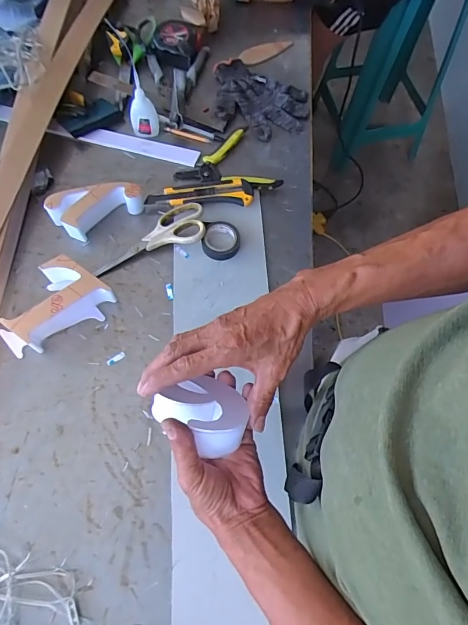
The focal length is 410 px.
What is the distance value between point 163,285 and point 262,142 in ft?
1.05

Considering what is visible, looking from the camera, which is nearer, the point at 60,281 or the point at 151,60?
the point at 60,281

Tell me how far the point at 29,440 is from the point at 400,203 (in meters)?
1.57

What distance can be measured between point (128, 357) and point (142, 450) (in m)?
0.12

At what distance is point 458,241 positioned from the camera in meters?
0.36

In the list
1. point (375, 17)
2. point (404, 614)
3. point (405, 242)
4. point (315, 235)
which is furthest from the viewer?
point (315, 235)

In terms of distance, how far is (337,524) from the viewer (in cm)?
30.6

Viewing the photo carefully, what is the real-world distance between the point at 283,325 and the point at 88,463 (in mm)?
313

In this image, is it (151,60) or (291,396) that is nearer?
(291,396)

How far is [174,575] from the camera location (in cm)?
45.4

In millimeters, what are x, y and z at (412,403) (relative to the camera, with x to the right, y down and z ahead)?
(124, 63, 282)

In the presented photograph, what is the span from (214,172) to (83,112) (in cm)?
25.4

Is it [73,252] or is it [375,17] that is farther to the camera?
[375,17]

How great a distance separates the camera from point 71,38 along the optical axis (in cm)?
72.0

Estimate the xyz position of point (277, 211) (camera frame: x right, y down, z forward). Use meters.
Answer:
(0.071, -0.162, 0.656)

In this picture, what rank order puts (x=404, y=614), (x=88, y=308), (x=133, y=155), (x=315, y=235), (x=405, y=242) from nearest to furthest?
1. (x=404, y=614)
2. (x=405, y=242)
3. (x=88, y=308)
4. (x=133, y=155)
5. (x=315, y=235)

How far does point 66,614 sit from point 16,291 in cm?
40.6

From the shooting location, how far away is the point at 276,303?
1.226 feet

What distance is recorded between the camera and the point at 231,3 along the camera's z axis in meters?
0.83

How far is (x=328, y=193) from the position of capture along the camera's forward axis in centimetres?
159.6

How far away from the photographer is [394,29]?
1.21 m

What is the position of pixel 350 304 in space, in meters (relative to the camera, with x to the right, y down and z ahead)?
(0.109, -0.007, 0.380)

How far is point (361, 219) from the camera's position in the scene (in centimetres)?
153.8
